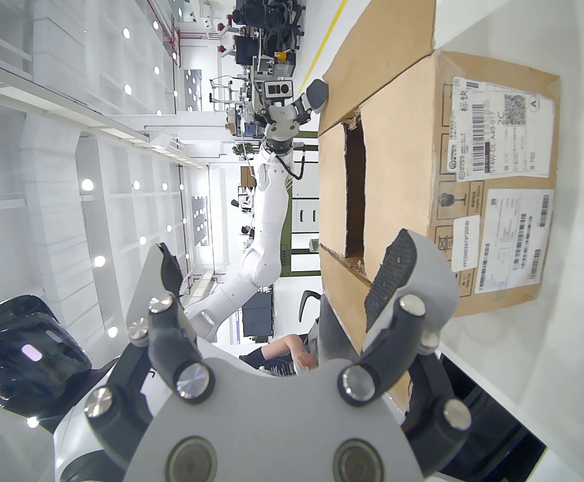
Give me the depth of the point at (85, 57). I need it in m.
3.58 m.
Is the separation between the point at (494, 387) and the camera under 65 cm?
Yes.
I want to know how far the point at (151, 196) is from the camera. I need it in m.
5.79 m.
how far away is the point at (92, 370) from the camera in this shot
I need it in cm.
42 cm.
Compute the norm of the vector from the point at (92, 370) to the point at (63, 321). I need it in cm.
495 cm.
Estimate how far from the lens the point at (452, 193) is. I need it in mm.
173 mm.
